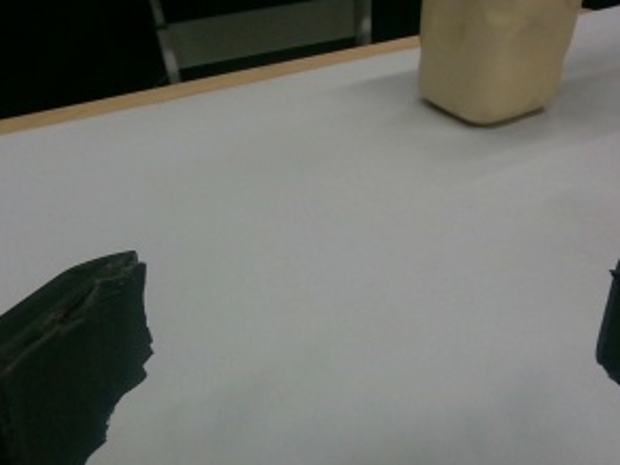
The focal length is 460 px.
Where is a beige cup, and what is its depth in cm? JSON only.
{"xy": [495, 54], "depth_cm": 29.1}
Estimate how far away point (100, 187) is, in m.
0.290
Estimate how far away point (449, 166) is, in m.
0.289
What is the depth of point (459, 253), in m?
0.226
